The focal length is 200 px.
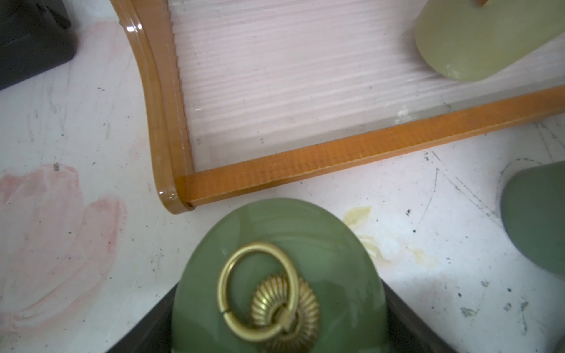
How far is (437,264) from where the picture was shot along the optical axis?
14.9 cm

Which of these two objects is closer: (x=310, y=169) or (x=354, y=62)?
(x=310, y=169)

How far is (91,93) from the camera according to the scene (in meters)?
0.164

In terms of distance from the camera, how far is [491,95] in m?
0.172

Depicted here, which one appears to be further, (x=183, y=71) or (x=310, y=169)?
(x=183, y=71)

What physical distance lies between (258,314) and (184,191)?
0.089 meters

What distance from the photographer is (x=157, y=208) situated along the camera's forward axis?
149 mm

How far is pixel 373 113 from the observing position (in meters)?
0.166

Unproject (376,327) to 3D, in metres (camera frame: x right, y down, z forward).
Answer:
(0.033, 0.049, 0.066)

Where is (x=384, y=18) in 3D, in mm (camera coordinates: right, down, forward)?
(100, -135, 186)

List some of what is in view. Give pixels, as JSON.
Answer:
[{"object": "green canister", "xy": [275, 226]}]

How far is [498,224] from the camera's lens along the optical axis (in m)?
0.157

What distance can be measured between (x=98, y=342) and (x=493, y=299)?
0.279 metres

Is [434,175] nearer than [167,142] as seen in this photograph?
No

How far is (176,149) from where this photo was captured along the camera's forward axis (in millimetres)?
127

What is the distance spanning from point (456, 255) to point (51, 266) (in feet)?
0.969

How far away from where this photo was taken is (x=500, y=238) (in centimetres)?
15.5

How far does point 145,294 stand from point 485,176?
27.6 centimetres
